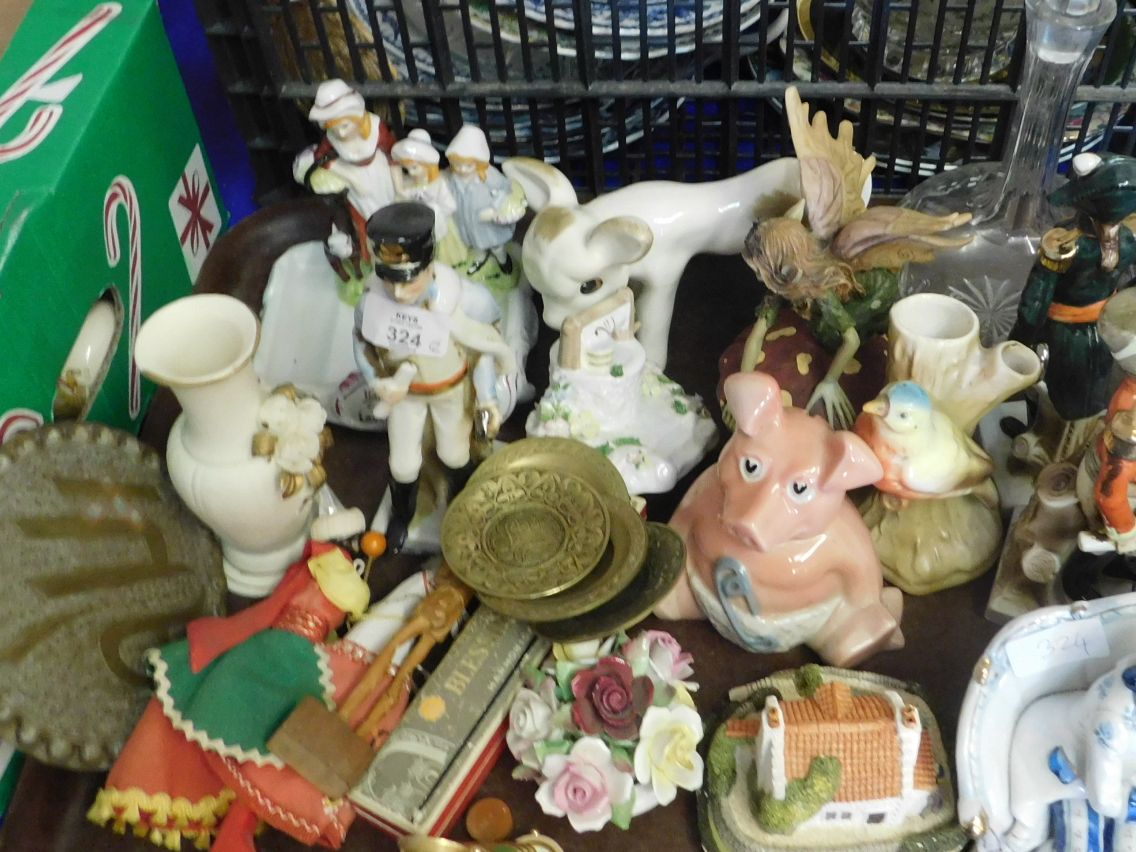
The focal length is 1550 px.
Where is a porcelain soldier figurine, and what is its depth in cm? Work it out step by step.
Pixel: (429, 350)
Edges: (406, 203), (410, 519)
Size in pixels = √((410 - 406)² + (519 - 203)²) = 316 px
Physical size ≈ 15.0 cm
Depth = focal length × physical size / size in pixels = 1550 × 15.0 / 316 = 73.6 cm
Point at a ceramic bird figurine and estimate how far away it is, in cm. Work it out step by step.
Pixel: (835, 255)
Edges: (831, 425), (842, 124)
Size in pixels = √((842 - 831)² + (425 - 124)²) = 301 px
Physical size ≈ 15.4 cm
Depth = focal length × physical size / size in pixels = 1550 × 15.4 / 301 = 79.3 cm
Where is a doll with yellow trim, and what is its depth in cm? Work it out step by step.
Pixel: (237, 722)
Edges: (173, 846), (339, 549)
Size in pixels = √((339 - 173)² + (846 - 549)²) = 340 px
Physical size ≈ 15.2 cm
Depth = focal length × physical size / size in pixels = 1550 × 15.2 / 340 = 69.3 cm
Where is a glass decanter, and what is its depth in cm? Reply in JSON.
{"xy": [1048, 90], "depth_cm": 80.0}
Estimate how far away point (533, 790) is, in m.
0.71
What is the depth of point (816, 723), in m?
0.68
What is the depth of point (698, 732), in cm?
70.6
